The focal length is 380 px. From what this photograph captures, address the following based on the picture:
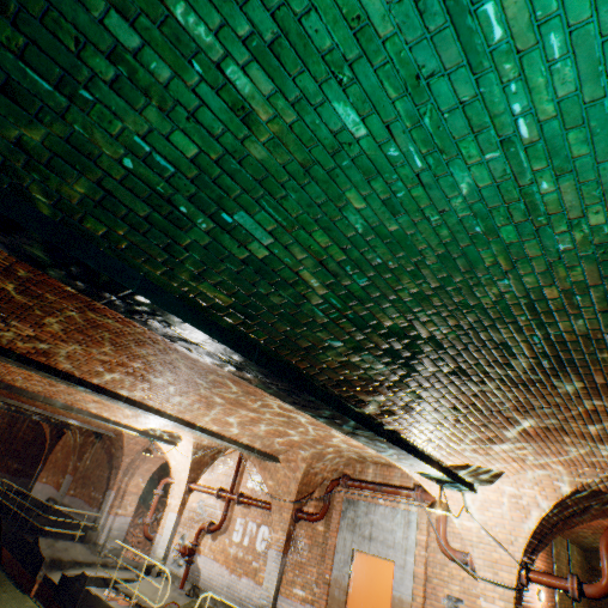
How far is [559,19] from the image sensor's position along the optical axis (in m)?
1.29

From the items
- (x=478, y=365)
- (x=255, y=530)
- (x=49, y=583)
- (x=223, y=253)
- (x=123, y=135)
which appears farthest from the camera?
(x=49, y=583)

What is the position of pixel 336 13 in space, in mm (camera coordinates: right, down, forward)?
(116, -1049, 1398)

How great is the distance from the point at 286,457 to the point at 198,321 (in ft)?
26.4

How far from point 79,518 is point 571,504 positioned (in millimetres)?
19197

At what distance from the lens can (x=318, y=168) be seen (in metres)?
1.99

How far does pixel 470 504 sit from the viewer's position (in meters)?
7.39

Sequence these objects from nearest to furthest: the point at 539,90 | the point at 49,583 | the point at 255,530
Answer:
1. the point at 539,90
2. the point at 255,530
3. the point at 49,583

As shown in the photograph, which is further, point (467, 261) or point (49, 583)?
point (49, 583)

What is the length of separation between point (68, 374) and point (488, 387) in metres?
6.69

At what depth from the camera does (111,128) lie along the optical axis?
188 centimetres

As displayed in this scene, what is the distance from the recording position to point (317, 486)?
34.6 feet

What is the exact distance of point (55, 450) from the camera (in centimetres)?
2243

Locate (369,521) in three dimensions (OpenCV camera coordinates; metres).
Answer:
(1.53, 5.17, 9.14)

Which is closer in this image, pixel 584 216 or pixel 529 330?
pixel 584 216

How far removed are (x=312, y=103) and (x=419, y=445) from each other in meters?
5.13

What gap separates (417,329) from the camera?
3.18 meters

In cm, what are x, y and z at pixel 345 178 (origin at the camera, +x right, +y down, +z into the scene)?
(21, -65, 202)

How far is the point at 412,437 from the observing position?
5313 millimetres

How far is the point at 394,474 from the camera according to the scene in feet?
31.0

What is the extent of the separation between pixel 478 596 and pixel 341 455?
12.1 feet

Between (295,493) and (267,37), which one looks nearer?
(267,37)

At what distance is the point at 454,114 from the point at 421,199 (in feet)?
1.59
